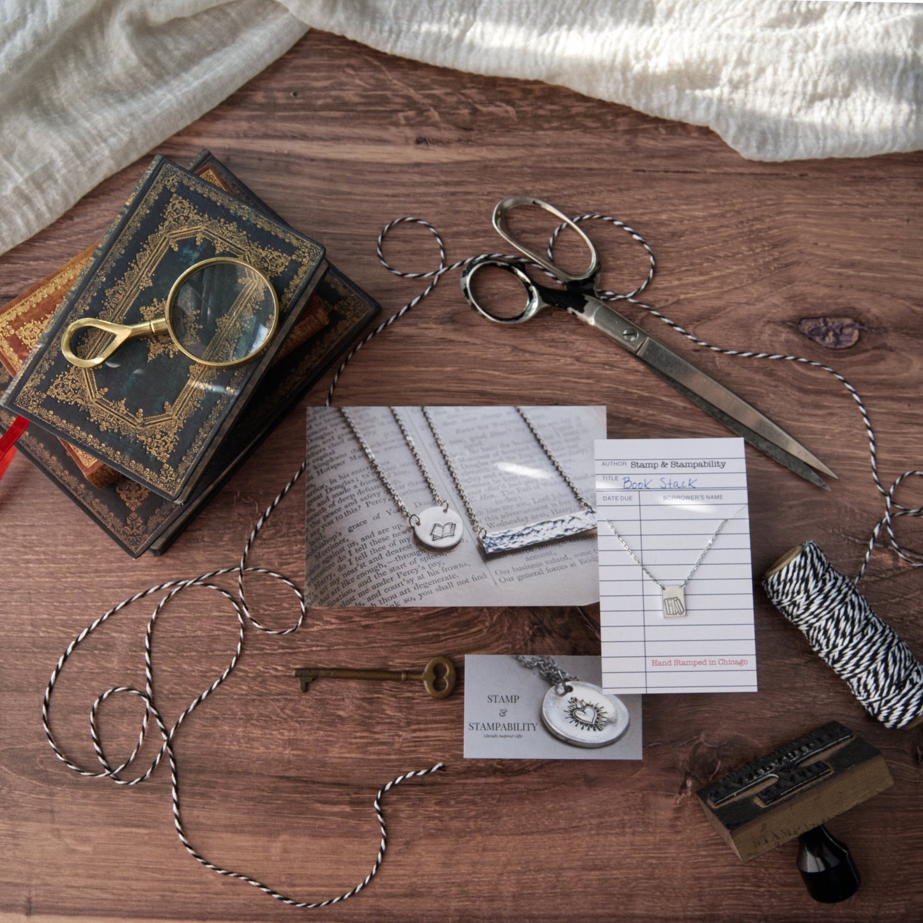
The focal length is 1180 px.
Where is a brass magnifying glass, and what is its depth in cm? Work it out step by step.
Pixel: (197, 317)
Endpoints: (61, 349), (277, 299)
Size in pixels = sqrt((277 - 61)**2 + (349 - 299)**2) = 222 px
Actual size ~ 10.3 cm
Distance = focal length * actual size / size in pixels = 1180 * 10.3 / 222 = 54.7 cm
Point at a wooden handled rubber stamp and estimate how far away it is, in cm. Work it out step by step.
Pixel: (800, 804)
Endpoints: (723, 839), (883, 763)
Size in pixels = sqrt((883 - 723)**2 + (839 - 763)**2) = 177 px
Actual size ~ 8.4 cm
Distance = focal length * actual size / size in pixels = 1180 * 8.4 / 177 = 56.0 cm
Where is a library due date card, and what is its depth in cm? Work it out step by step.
Pixel: (675, 566)
Endpoints: (665, 440), (682, 692)
Size in pixels = sqrt((682 - 665)**2 + (692 - 440)**2) = 253 px
Actual size ~ 12.4 cm
Distance = focal length * actual size / size in pixels = 1180 * 12.4 / 253 = 57.8 cm
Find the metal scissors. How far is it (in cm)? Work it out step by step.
Pixel: (633, 340)
Endpoints: (495, 226), (827, 487)
Size in pixels = sqrt((827 - 495)**2 + (487 - 226)**2) = 422 px
Actual size ~ 21.2 cm
Distance = focal length * actual size / size in pixels = 1180 * 21.2 / 422 = 59.3 cm
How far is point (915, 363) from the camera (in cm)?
60.8
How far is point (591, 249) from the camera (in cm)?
60.5
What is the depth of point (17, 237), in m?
0.612
